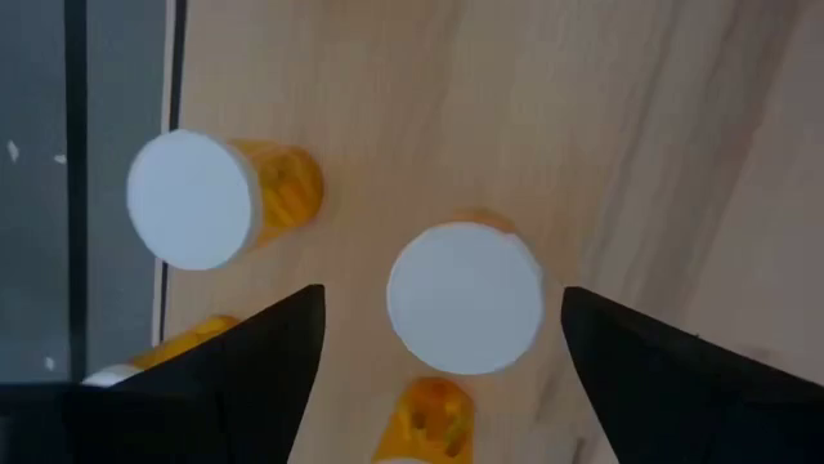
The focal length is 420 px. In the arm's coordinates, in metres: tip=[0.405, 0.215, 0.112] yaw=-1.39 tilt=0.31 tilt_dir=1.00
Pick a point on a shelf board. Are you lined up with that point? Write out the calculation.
Shelf board: at (618, 129)
Spot straight below the gripper: (456, 302)
Gap right in the picture: about 0.062 m
Gap up in the picture: about 0.057 m
Picture right, in the arm's axes = (cos(yaw), sin(yaw)) = (cos(-1.39), sin(-1.39)) = (0.180, -0.984)
Picture up, in the arm's axes = (-sin(yaw), cos(yaw)) = (0.984, 0.180)
Move = gap right * picture right + gap up * picture up = 0.062 * (0.180, -0.984) + 0.057 * (0.984, 0.180) = (0.067, -0.051) m
Target = tip + move = (0.405, 0.215) + (0.067, -0.051) = (0.472, 0.164) m
Distance to move = sqrt(0.067^2 + (-0.051)^2) = 0.084 m
Lined up (within 0.02 m)? 0.084 >= 0.02, so no
